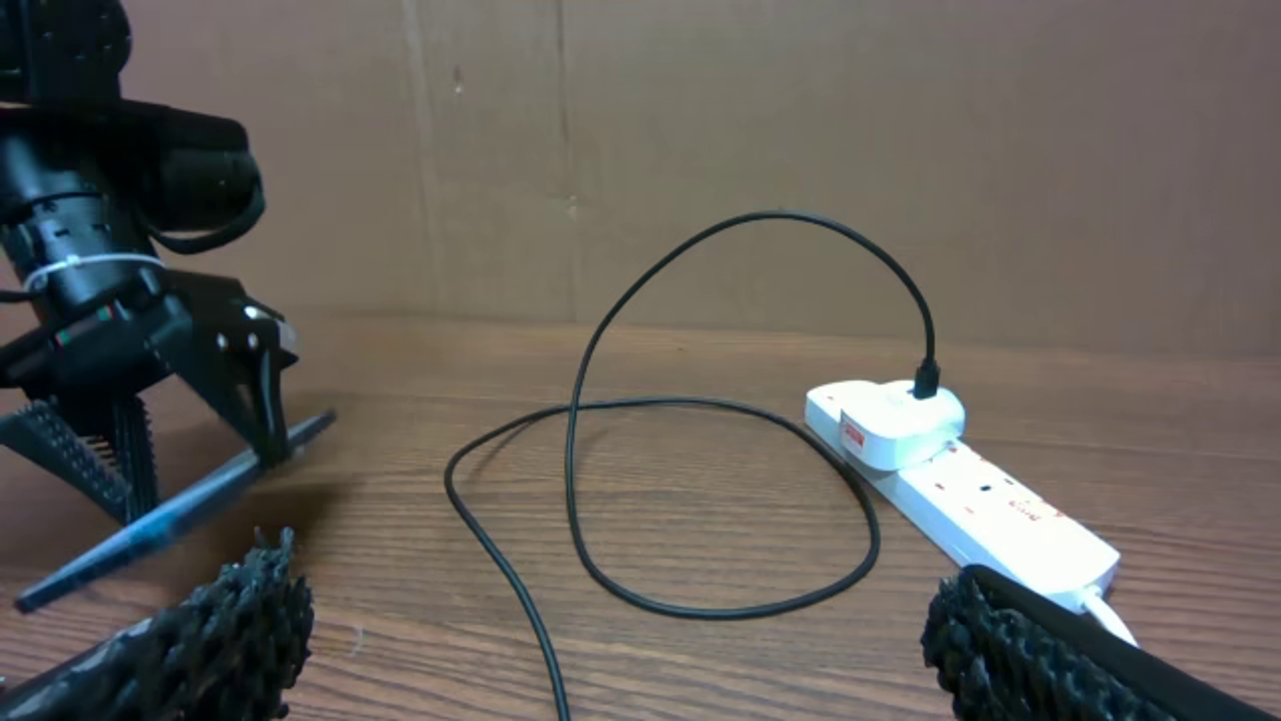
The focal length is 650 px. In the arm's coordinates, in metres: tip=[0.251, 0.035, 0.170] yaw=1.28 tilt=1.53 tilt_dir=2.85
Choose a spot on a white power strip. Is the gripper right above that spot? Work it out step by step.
White power strip: at (989, 521)
Going straight down, the gripper lands: below the picture
Gap right in the picture ≈ 0.178 m
Gap up in the picture ≈ 0.191 m
Picture right, in the arm's axes = (cos(yaw), sin(yaw)) = (cos(1.28), sin(1.28)) = (0.287, 0.958)
Picture up, in the arm's axes = (-sin(yaw), cos(yaw)) = (-0.958, 0.287)
Move = gap right · picture right + gap up · picture up = 0.178 · (0.287, 0.958) + 0.191 · (-0.958, 0.287) = (-0.132, 0.225) m
New position = tip + move = (0.251, 0.035) + (-0.132, 0.225) = (0.119, 0.260) m
Length of the move = √((-0.132)² + 0.225²) = 0.261 m
Lined up (within 0.02 m)? 0.261 ≥ 0.02, so no
